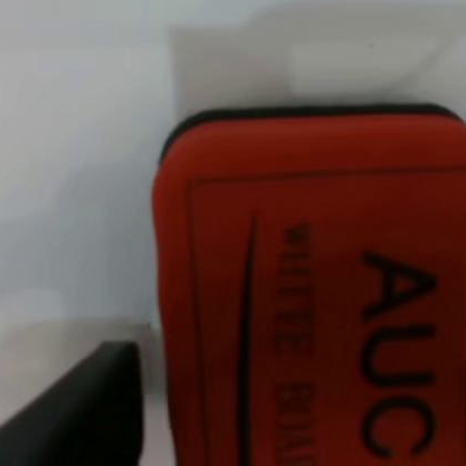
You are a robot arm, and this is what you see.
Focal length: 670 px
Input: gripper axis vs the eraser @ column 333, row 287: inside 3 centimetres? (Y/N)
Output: Y
